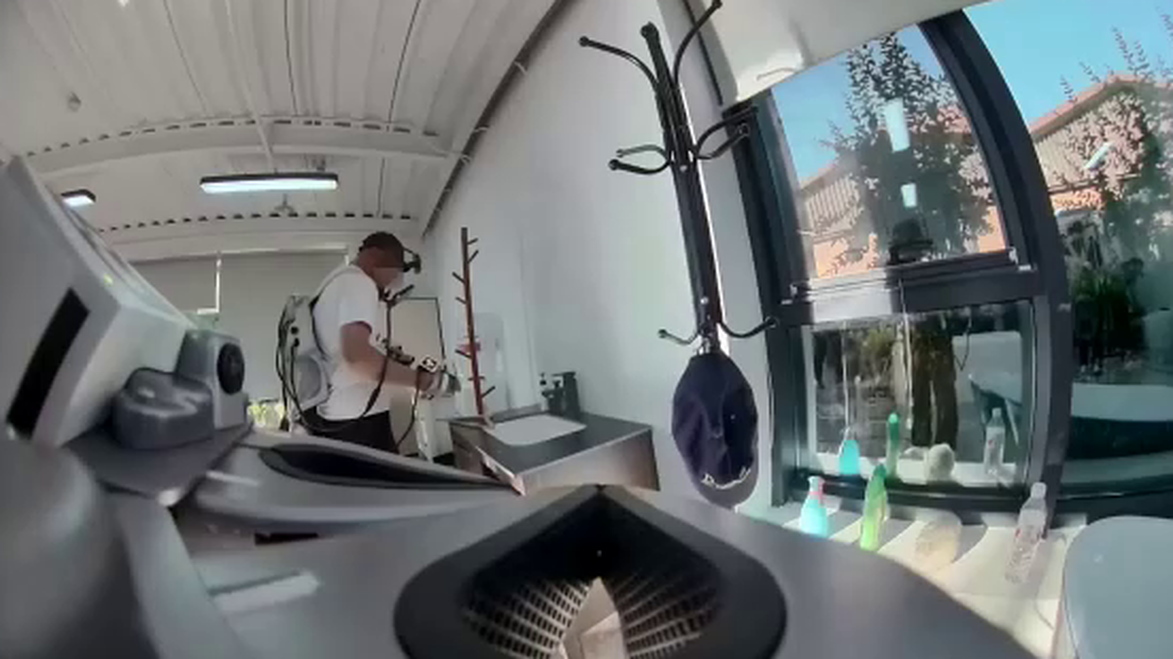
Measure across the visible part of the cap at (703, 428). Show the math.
True span ≈ 12.3 cm
Edges: (672, 428), (755, 428)
Span in pixels = 755 - 672 = 83 px
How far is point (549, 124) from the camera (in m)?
1.37
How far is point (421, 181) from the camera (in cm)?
296.6
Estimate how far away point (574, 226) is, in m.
1.25
